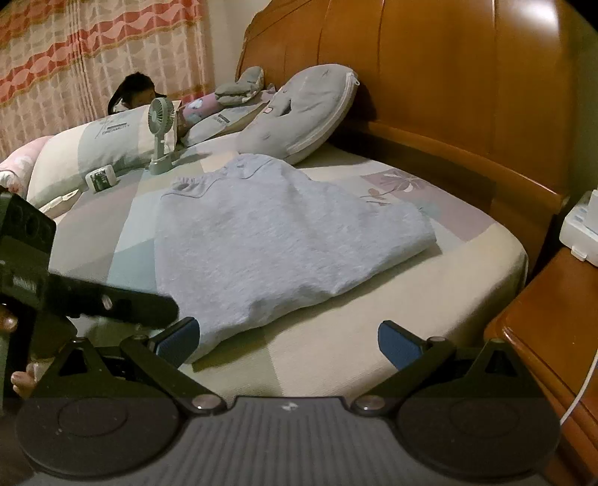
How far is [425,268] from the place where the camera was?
0.25 metres

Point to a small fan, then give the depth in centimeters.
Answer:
(161, 135), 64.2 centimeters

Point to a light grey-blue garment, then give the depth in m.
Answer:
(280, 239), 0.273 m

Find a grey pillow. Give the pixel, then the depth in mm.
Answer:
(307,112), 504 mm

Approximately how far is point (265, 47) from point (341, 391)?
52.69 inches

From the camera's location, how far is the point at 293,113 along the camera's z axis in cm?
53.0

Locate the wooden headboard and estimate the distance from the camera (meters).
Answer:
(467, 94), 0.297 meters

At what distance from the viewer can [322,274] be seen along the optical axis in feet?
0.76

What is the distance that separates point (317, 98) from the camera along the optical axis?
0.50 metres

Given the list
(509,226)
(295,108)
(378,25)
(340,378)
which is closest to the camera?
(340,378)

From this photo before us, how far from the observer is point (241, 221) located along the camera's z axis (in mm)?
303

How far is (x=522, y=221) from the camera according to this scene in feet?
0.90

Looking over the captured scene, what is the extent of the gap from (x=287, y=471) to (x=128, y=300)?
5.28 inches

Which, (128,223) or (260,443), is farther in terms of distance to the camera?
(128,223)

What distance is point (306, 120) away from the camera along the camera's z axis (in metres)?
0.49

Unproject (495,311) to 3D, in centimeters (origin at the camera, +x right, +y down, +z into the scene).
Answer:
(21.7, 5.8, 23.3)

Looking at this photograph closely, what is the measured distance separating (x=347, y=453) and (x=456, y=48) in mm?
492

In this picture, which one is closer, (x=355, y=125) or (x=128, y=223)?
(x=128, y=223)

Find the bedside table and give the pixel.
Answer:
(553, 325)

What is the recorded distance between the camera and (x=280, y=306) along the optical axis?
212 mm

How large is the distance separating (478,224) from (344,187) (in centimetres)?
20.7

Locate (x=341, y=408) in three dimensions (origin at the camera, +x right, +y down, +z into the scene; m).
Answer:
(0.011, 0.034, 0.055)

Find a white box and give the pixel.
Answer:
(583, 232)
